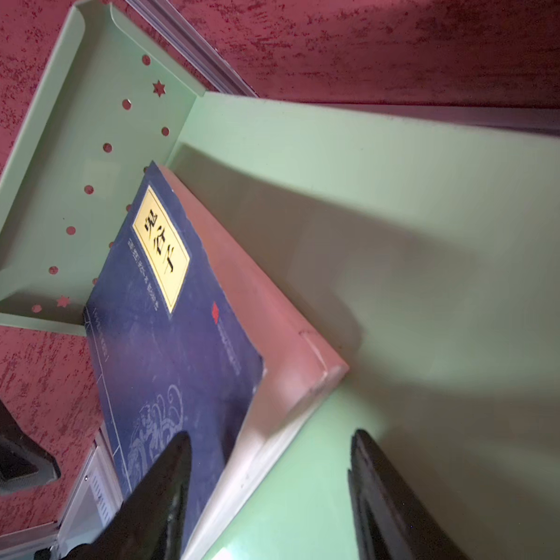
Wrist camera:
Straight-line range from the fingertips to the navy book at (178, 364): 6.5 cm.
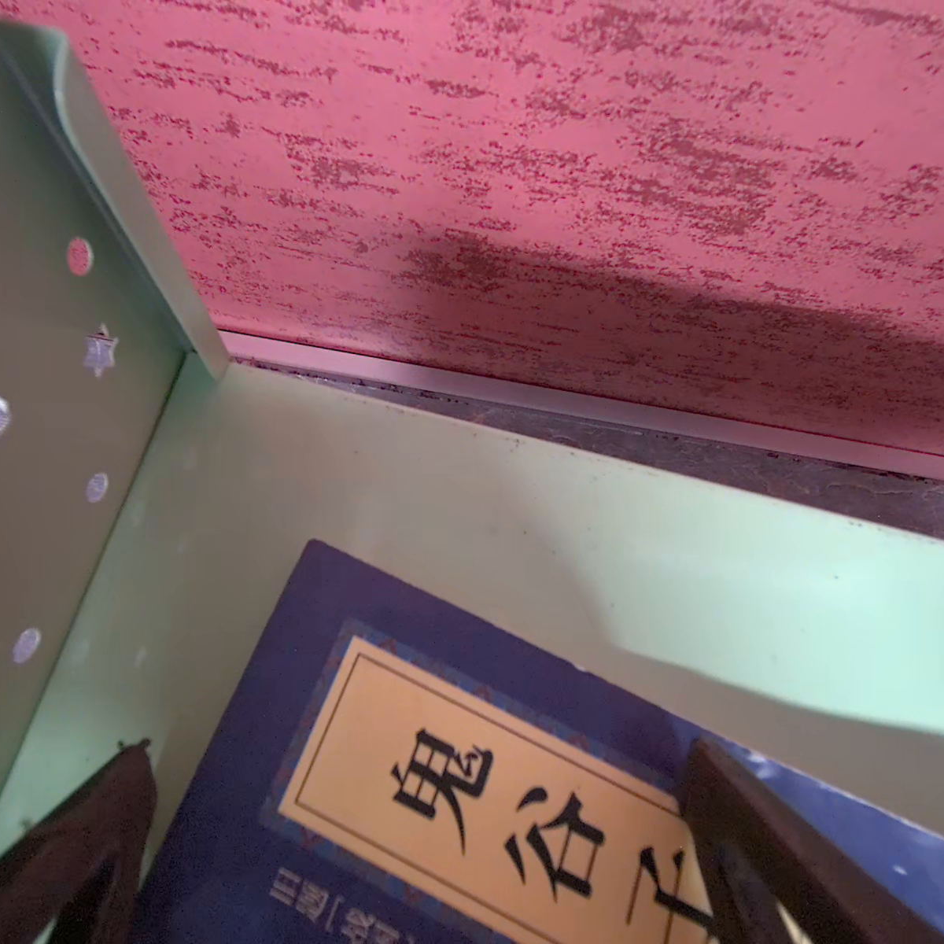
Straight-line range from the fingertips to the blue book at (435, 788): 0.7 cm.
